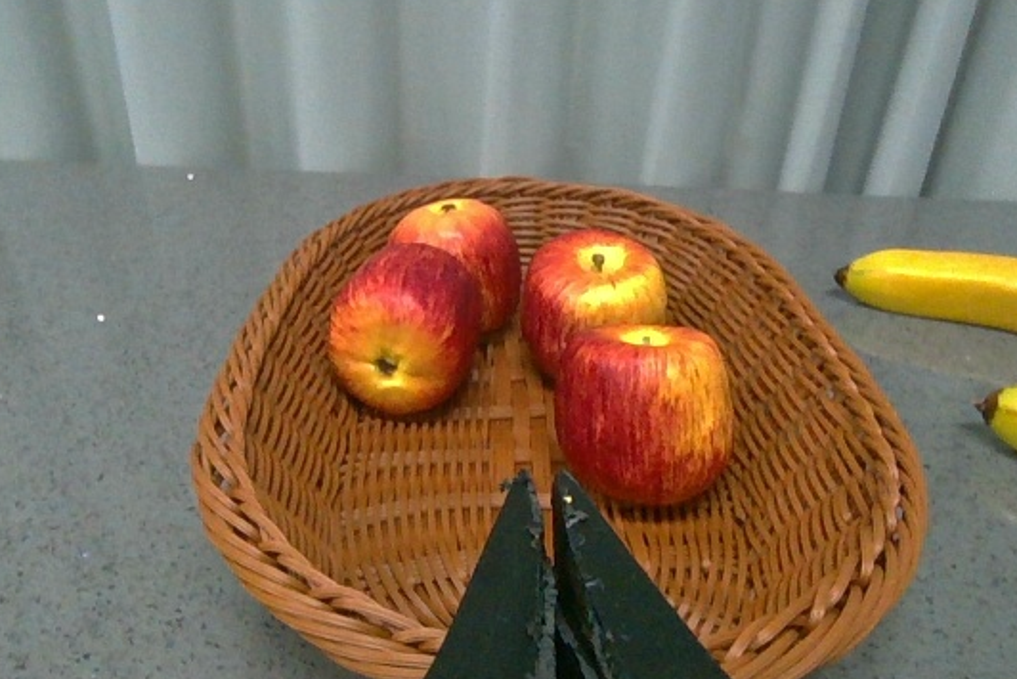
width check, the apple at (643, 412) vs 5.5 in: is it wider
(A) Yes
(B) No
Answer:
(B)
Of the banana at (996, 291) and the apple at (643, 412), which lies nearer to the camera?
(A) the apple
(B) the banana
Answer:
(A)
